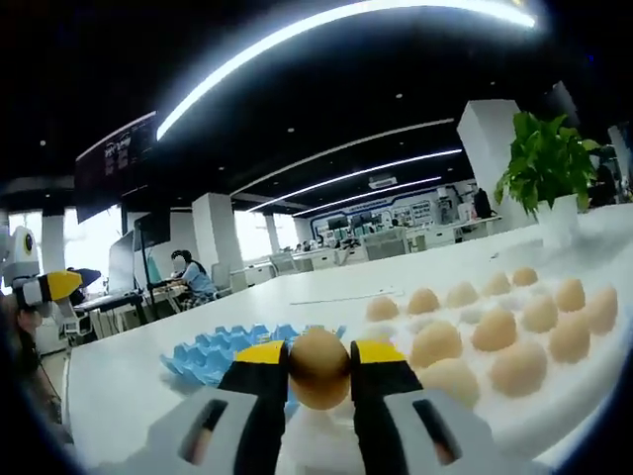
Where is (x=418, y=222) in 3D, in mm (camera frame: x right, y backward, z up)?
(2443, -4713, 577)

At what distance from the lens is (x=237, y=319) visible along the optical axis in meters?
0.483

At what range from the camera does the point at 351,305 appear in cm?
42.7

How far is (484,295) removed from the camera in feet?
0.616

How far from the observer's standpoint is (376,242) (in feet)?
6.662

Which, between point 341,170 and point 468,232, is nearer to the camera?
point 468,232

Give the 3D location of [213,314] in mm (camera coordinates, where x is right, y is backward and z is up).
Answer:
(-331, -563, -213)

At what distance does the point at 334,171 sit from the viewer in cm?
476.1

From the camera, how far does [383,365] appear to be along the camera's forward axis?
2.99 inches

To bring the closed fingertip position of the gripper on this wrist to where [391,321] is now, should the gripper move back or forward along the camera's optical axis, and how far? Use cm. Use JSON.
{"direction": "forward", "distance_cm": 9.3}

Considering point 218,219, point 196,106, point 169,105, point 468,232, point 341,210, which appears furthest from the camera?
point 341,210

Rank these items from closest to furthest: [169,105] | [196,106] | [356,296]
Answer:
[356,296] < [169,105] < [196,106]

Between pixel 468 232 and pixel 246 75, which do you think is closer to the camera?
pixel 246 75

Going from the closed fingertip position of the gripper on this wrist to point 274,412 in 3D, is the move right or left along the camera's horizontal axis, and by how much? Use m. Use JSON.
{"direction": "left", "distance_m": 0.026}

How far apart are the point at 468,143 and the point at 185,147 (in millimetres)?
4609

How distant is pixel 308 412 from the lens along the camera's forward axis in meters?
0.105

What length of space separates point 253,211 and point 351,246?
3477 millimetres

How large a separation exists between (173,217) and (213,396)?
5371 mm

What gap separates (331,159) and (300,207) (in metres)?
1.755

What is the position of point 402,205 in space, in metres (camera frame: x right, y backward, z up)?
(2.046, -4.838, 1.001)

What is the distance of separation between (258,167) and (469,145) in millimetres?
3975

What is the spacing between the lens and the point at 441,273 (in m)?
0.463

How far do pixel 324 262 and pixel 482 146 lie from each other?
3.083 metres

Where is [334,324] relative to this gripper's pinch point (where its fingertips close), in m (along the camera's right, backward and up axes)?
(0.015, -0.215, -0.081)

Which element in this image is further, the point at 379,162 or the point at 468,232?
the point at 379,162

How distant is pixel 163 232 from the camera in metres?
1.544

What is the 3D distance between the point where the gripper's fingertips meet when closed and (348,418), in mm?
60
